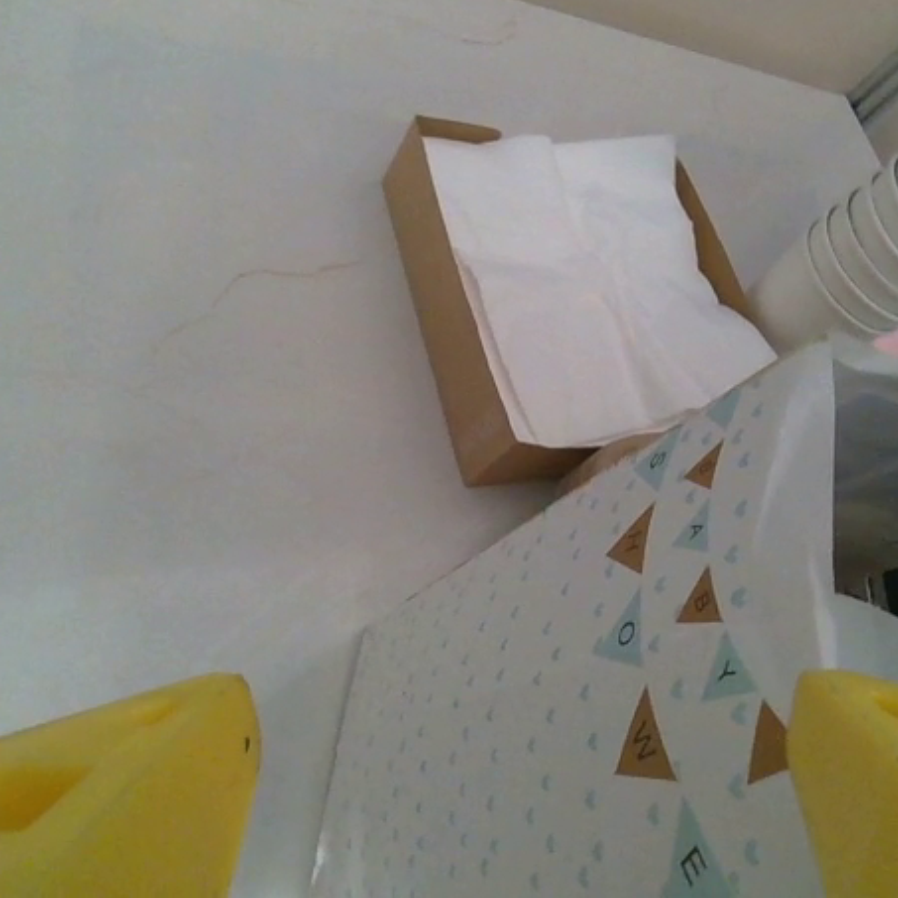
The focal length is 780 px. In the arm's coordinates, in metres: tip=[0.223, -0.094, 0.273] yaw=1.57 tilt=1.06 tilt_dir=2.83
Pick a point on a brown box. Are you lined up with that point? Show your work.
Brown box: pixel (494, 456)
Going straight down, the gripper lands at: (198, 828)
Offset right in the image ~ 0.104 m
Offset up in the image ~ 0.165 m
Image right, in the arm's axes = (cos(yaw), sin(yaw)) = (cos(1.57), sin(1.57)) = (0.001, 1.000)
Image up, in the arm's axes = (-sin(yaw), cos(yaw)) = (-1.000, 0.001)
Move = offset right * image right + offset up * image up = 0.104 * (0.001, 1.000) + 0.165 * (-1.000, 0.001) = (-0.165, 0.104) m
Goal = tip + move = (0.223, -0.094) + (-0.165, 0.104) = (0.058, 0.010) m
Length of the move = sqrt((-0.165)**2 + 0.104**2) = 0.195 m
Lined up (within 0.02 m)? 0.195 >= 0.02, so no
